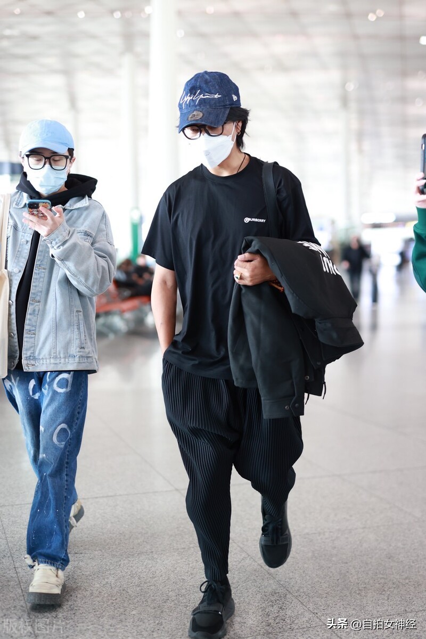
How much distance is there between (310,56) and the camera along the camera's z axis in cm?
2552

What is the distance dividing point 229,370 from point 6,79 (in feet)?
97.4

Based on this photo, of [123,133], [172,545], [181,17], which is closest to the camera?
[172,545]

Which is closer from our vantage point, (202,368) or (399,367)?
(202,368)

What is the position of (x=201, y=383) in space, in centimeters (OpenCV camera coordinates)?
(-5, 25, 285)

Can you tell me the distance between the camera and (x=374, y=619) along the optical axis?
2.86m

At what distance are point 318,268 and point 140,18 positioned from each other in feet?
65.8

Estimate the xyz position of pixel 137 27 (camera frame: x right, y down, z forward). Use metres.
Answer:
(-2.26, -8.76, 21.67)

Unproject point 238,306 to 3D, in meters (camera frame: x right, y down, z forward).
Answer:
(0.10, -0.05, 2.69)

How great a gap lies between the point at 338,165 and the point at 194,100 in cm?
5667

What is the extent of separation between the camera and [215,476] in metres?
2.81

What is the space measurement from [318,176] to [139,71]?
3685cm

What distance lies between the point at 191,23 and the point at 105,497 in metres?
19.3

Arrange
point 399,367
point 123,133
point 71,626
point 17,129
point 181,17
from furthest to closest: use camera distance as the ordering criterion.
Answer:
point 17,129, point 123,133, point 181,17, point 399,367, point 71,626

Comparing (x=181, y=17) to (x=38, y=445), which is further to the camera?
(x=181, y=17)

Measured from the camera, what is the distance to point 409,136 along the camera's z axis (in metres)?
44.8

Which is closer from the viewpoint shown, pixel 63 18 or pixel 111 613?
pixel 111 613

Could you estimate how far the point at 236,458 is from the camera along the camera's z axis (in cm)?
292

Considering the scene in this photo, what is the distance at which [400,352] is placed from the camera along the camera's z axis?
36.0 feet

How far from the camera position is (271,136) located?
44.2 meters

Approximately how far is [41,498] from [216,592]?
2.79 ft

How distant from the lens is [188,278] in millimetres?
2848

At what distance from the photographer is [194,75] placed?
115 inches
